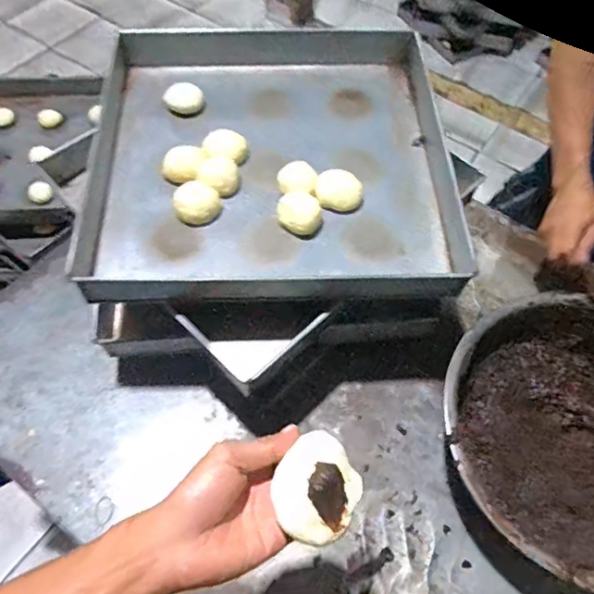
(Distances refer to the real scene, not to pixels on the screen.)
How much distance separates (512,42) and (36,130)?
6.259ft

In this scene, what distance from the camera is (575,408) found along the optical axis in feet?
2.357

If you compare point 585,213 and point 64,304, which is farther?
point 64,304

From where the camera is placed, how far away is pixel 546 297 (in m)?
0.710

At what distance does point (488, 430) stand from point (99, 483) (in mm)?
522

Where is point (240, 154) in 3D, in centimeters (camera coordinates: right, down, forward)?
(-7.7, -19.2, 70.6)

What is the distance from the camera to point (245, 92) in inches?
30.67

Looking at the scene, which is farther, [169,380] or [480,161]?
[480,161]

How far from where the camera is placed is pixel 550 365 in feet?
2.392

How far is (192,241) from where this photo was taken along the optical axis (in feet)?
2.213

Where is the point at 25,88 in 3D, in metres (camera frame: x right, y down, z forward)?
(-0.694, -0.533, 1.336)

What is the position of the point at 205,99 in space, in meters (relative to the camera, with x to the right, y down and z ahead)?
(-0.136, -0.294, 0.778)

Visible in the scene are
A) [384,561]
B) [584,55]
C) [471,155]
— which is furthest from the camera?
[471,155]

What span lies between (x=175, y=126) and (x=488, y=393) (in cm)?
58.0

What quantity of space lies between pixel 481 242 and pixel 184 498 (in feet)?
2.329

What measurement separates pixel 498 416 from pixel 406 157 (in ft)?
1.258

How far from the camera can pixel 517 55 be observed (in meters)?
2.231

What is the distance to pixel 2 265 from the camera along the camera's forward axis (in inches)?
53.18

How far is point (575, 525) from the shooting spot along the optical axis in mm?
627

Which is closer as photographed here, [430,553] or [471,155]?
[430,553]

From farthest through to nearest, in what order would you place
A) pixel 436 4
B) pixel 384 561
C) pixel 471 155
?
pixel 436 4 → pixel 471 155 → pixel 384 561

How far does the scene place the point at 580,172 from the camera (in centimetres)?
72.5

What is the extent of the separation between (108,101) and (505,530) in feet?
2.454
